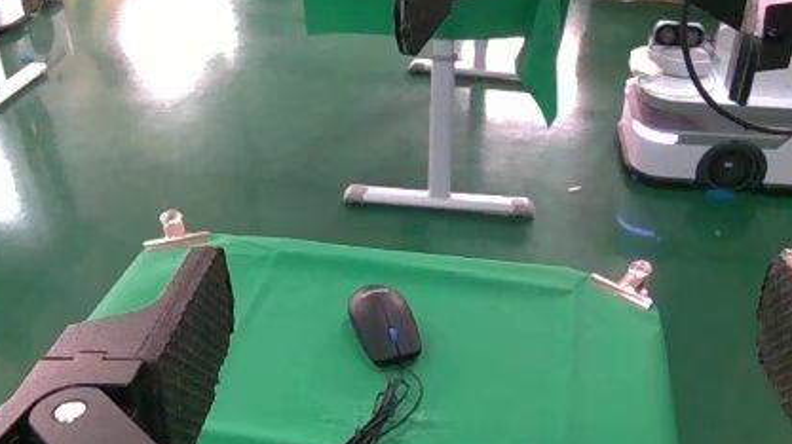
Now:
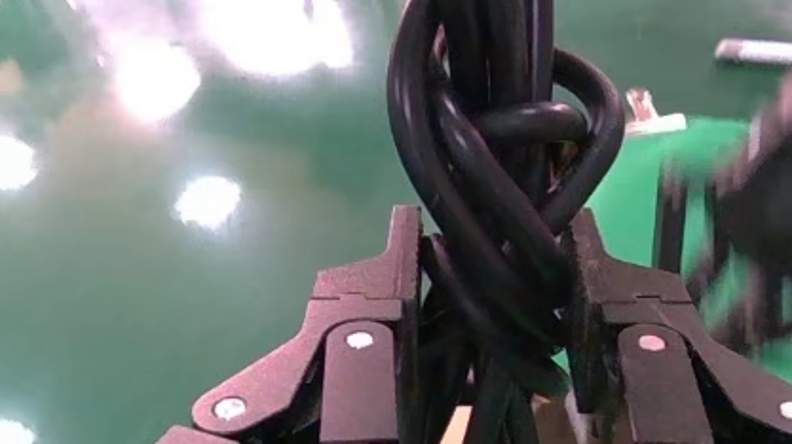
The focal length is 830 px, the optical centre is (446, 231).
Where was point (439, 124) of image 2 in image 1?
moved
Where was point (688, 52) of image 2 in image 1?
[322, 196]
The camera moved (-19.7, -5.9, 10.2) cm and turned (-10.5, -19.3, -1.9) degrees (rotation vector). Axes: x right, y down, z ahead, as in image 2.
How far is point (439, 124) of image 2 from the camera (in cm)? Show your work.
Same point in image 1: it moved, so can't triangulate
Estimated depth ≈ 14.3 cm
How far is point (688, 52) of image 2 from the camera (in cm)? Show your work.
Same point in image 1: (322, 196)
Lens distortion: small
Corrected for the turn = (322, 196) rotated by (10.5, 19.3, 1.9) degrees = (609, 39)
Shift in x = 609 − 688 = -79 px
Pixels from centre = 609 − 446 = 163 px
Depth = (focal length × move right − pixels from centre × move ahead) ÷ shift = (830 × (-19.7) − 163 × 10.2) ÷ (-79) = (-16351 − 1662.6) ÷ (-79) = -18013.6 ÷ (-79) = 228.0 cm
